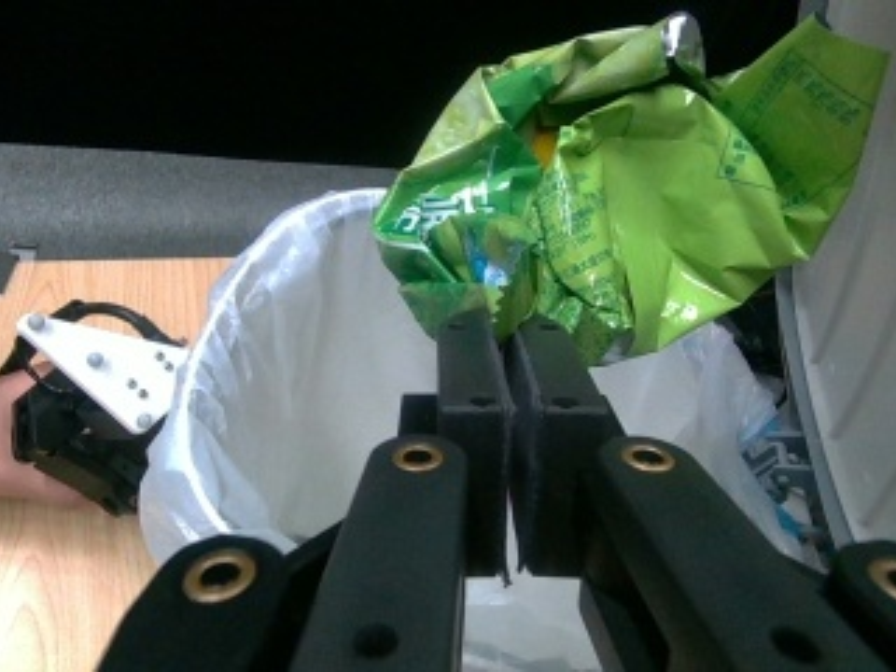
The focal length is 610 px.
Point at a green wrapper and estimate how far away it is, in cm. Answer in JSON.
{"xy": [617, 189], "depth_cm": 13.6}
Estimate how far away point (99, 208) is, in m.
1.284
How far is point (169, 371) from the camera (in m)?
0.304
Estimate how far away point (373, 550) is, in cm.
5.7
